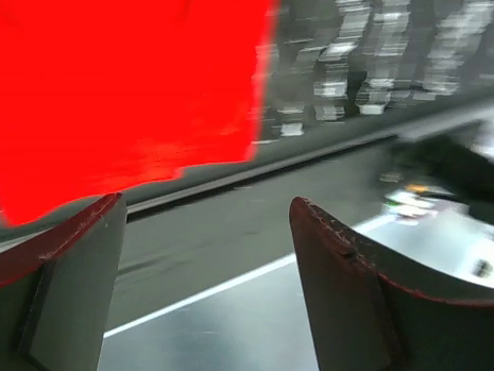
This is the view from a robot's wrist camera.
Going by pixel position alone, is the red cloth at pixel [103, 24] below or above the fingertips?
above
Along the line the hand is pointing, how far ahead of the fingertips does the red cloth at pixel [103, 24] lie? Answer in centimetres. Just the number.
14.0
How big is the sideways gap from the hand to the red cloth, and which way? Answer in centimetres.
left 6.6
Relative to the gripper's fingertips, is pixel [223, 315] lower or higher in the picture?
lower
